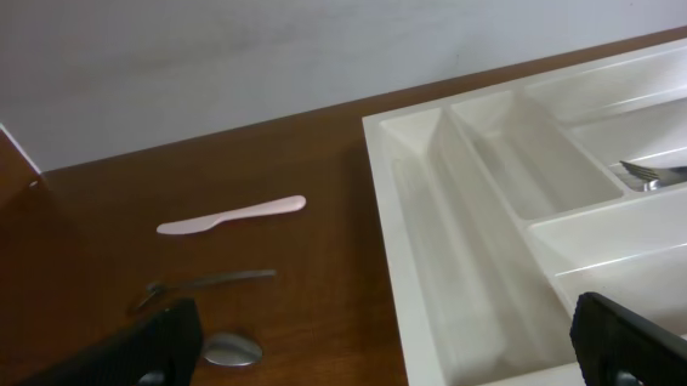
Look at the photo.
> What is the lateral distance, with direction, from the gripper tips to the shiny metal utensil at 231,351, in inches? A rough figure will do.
left 4 inches
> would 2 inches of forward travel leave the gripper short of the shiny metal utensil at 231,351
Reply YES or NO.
YES
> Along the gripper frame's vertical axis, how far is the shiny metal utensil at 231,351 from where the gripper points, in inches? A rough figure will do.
down 6 inches
